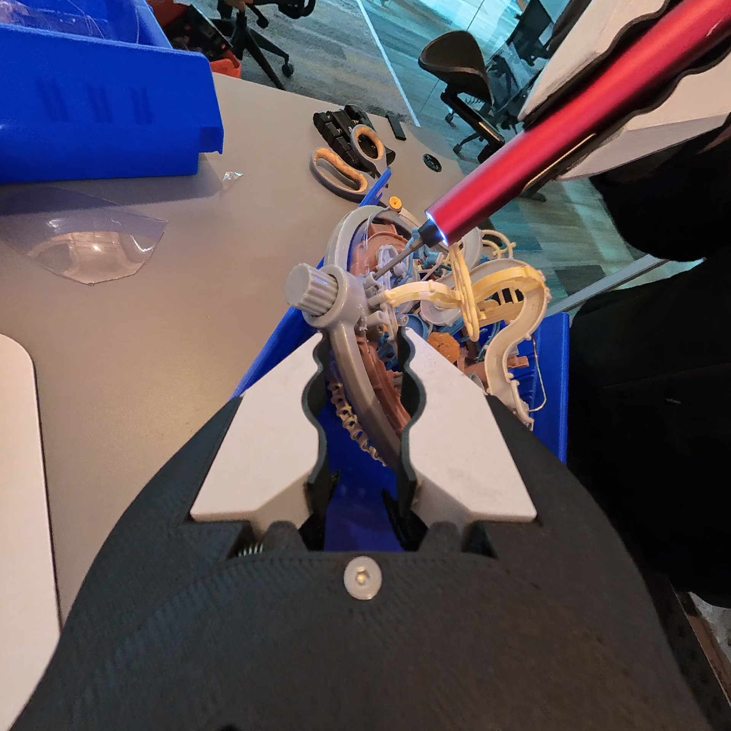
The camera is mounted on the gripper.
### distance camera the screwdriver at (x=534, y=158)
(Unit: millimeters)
120 mm

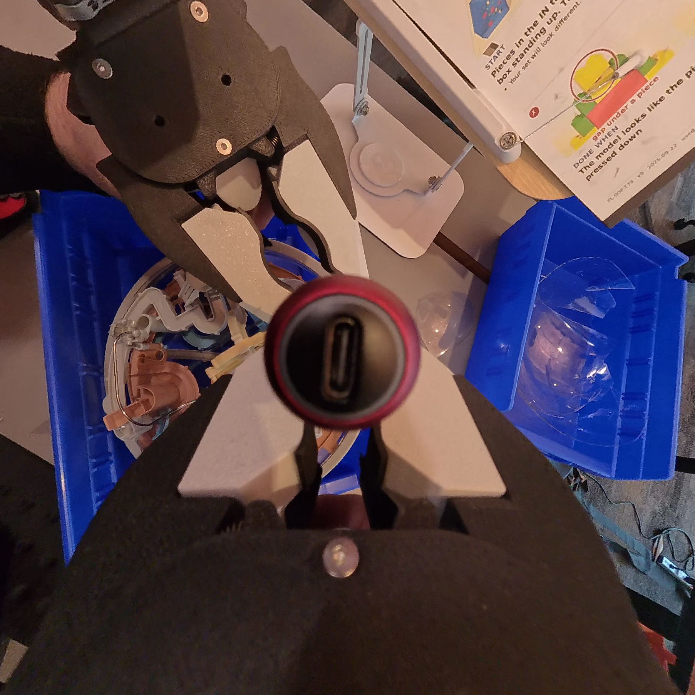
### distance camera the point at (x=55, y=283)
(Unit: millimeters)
216 mm

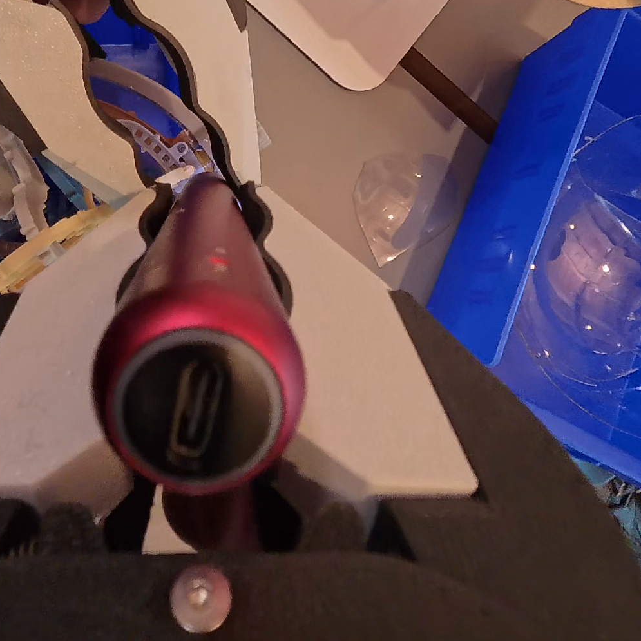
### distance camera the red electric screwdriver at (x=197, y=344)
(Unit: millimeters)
53 mm

